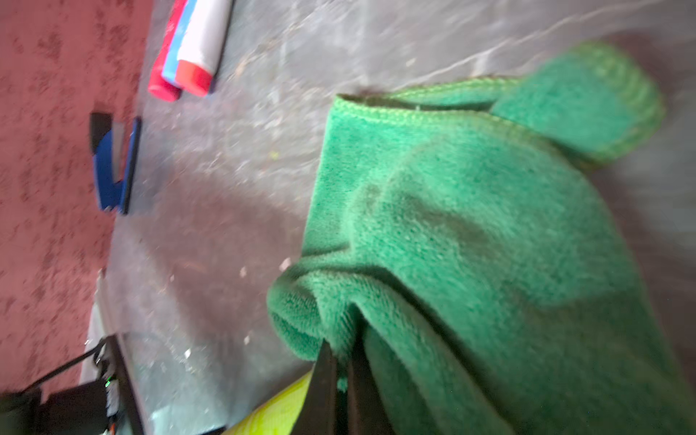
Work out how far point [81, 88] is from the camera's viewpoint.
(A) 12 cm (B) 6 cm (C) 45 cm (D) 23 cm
(C) 45 cm
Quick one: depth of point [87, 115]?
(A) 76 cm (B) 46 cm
(B) 46 cm
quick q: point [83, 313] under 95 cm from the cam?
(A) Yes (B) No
(A) Yes
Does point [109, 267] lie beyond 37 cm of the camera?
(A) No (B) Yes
(B) Yes
